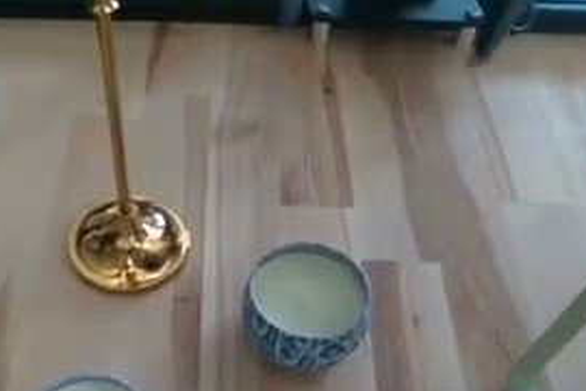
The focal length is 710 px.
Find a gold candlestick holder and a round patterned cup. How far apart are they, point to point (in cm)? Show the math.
Gold candlestick holder: at (126, 240), depth ≈ 38.1 cm
Round patterned cup: at (307, 305), depth ≈ 33.6 cm
Offset in the image plane ≈ 9.8 cm
Depth offset = 38.1 - 33.6 = 4.5 cm
Total distance = √(offset in the image plane² + depth offset²) = √(9.8² + 4.5²) = 10.8 cm
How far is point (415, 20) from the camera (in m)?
0.491
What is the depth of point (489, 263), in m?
0.392
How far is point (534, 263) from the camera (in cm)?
39.3
